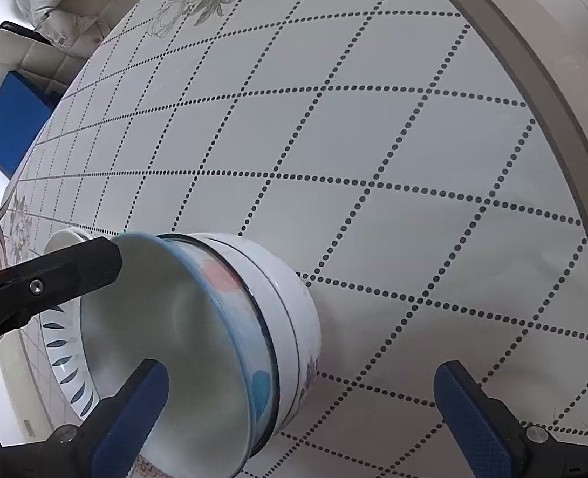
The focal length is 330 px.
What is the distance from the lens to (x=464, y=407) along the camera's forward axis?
0.081 metres

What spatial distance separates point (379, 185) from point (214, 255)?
96mm

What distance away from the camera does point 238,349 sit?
97 mm

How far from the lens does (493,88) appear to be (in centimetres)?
14.1

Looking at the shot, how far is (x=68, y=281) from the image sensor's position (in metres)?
0.095

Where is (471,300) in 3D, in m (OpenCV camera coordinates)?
(0.090, 0.029, 0.149)

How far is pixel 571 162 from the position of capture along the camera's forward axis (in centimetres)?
12.3

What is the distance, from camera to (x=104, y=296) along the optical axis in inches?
5.84

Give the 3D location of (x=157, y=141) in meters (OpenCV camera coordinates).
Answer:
(-0.113, -0.082, 0.252)

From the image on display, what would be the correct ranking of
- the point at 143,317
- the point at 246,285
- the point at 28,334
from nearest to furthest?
1. the point at 246,285
2. the point at 143,317
3. the point at 28,334

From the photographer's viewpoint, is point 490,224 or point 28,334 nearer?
point 490,224

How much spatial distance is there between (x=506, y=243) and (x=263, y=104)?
16.5 cm

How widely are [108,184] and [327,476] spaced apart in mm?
314

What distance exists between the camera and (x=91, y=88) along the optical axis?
1.036ft

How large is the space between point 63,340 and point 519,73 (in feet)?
1.520

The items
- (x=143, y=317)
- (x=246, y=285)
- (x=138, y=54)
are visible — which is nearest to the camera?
(x=246, y=285)

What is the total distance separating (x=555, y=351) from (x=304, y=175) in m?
0.172

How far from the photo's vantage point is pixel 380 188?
0.171 meters

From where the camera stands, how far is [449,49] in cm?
15.0

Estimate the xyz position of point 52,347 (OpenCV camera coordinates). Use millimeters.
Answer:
(-281, 118, 295)

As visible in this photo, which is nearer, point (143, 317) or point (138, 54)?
point (143, 317)

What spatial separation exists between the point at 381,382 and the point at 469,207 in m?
0.106

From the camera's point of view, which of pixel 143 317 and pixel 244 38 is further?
pixel 244 38
